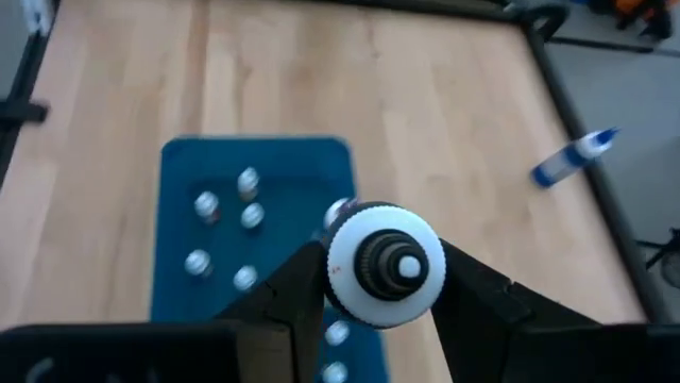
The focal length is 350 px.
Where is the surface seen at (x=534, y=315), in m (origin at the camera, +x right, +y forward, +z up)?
(0.034, 0.060, -0.021)

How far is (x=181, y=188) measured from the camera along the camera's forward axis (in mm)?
355

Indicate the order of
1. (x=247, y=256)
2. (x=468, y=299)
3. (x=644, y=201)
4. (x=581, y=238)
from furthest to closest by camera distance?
(x=644, y=201) → (x=581, y=238) → (x=247, y=256) → (x=468, y=299)

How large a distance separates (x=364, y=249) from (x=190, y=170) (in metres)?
0.33

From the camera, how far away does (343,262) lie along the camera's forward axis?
0.263 feet

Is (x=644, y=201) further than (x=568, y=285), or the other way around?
(x=644, y=201)

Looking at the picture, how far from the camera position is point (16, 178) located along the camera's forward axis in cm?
34.8

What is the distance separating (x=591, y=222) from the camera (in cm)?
47.3

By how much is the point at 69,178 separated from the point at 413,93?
442mm

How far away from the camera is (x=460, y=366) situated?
0.08 metres

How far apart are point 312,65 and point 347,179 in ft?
0.71

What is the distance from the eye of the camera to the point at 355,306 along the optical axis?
7.9 cm

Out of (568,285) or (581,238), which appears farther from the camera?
(581,238)

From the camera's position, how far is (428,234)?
0.273ft

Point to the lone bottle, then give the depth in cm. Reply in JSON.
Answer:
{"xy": [571, 157], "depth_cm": 43.0}

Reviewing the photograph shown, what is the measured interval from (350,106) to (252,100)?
131 mm

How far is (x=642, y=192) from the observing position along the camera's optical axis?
168.0 cm

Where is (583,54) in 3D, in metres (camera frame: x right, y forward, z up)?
(1.485, 2.077, 0.843)
